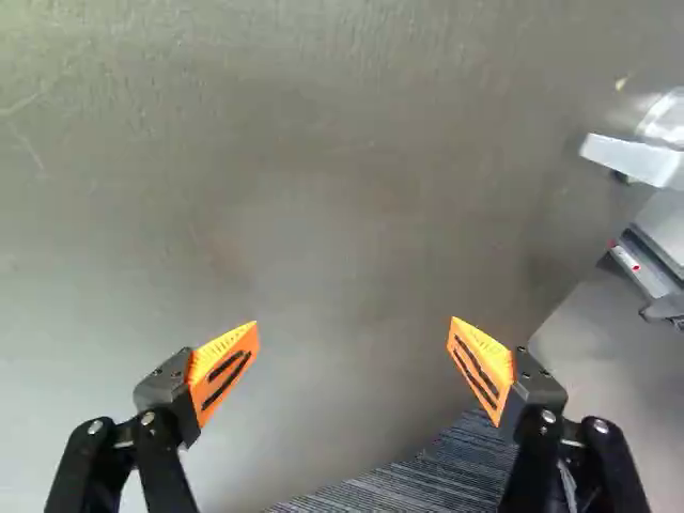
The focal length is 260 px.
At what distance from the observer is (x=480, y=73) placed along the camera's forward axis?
0.167m

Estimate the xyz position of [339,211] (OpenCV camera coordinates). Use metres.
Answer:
(-0.010, -0.045, 0.202)

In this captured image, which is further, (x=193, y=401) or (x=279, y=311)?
(x=279, y=311)

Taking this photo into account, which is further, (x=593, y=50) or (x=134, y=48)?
(x=593, y=50)

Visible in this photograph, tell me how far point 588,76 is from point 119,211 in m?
0.349

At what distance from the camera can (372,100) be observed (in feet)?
0.522

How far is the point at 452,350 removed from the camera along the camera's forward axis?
0.181 metres

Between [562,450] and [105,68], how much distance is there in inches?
10.32

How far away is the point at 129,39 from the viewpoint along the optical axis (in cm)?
11.3

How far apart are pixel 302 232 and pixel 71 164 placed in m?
0.136

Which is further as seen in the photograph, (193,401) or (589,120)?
(589,120)

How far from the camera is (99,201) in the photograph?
5.91 inches

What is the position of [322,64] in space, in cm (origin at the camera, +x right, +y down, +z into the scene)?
(-1.6, -11.2, 14.0)

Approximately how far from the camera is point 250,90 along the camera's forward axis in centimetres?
13.9

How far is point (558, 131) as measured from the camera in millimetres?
216

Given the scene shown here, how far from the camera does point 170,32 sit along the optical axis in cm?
11.6

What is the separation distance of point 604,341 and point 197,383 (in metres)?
1.196
